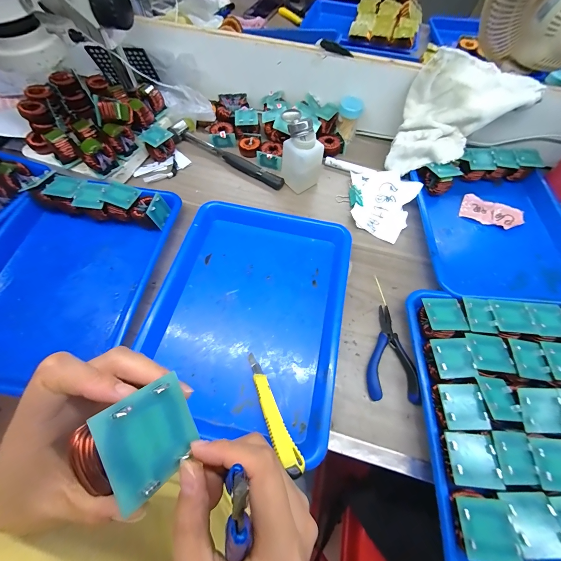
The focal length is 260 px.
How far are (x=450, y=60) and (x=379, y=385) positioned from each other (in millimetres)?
516

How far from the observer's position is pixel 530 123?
0.496 m

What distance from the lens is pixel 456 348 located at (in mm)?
313

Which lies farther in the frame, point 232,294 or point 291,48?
point 291,48

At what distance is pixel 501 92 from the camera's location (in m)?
0.433

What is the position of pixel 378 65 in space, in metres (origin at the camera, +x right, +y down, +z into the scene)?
(0.180, -0.396, 0.478)

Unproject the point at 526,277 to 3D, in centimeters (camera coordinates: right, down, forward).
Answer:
(39.1, -0.5, 41.4)

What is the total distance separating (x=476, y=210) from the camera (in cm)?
48.0

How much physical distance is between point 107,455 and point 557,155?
784mm

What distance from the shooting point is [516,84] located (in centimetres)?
43.9

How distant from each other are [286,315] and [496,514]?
28.8 cm

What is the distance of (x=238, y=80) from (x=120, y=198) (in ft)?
1.168

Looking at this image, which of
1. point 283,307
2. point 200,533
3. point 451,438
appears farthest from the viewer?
point 283,307

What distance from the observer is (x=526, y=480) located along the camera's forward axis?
0.256 metres

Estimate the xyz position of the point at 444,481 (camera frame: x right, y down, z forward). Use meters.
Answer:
(0.167, 0.205, 0.265)

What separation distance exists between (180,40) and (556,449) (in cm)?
83.1

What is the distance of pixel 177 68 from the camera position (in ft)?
1.725

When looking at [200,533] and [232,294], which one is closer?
[200,533]

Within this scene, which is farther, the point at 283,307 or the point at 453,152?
the point at 453,152

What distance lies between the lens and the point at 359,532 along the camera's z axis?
45.0cm

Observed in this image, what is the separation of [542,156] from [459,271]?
33.2 cm

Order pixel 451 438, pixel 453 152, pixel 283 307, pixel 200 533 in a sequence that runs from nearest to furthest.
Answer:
pixel 200 533
pixel 451 438
pixel 283 307
pixel 453 152

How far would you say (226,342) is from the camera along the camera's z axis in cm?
35.3
